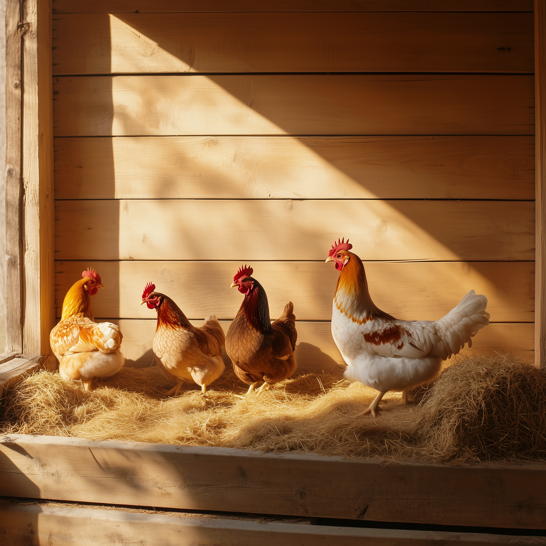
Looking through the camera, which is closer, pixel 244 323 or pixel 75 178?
pixel 244 323

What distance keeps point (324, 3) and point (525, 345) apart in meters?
2.42

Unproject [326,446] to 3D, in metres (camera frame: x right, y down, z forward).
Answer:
(0.22, 0.71, 1.53)

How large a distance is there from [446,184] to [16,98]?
262 centimetres

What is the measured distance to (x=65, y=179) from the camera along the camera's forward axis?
243 cm

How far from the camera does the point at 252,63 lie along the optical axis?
2324mm

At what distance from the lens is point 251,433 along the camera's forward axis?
5.46 feet

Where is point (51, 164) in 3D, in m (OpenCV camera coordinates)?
(-1.40, -0.69, 2.38)

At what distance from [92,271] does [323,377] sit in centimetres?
157

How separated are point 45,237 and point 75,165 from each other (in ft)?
1.64

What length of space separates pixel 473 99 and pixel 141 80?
205 centimetres

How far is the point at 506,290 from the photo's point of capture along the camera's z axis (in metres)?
2.31

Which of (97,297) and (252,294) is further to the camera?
(97,297)

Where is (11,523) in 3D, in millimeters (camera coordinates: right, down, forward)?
(-1089, 1041, 1567)

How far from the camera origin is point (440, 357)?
184 centimetres

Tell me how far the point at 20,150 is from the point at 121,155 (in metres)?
0.56

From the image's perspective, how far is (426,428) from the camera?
1543 millimetres

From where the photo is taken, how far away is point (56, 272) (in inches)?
96.9

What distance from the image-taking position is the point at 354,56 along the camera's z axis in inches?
89.9

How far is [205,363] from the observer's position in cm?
212
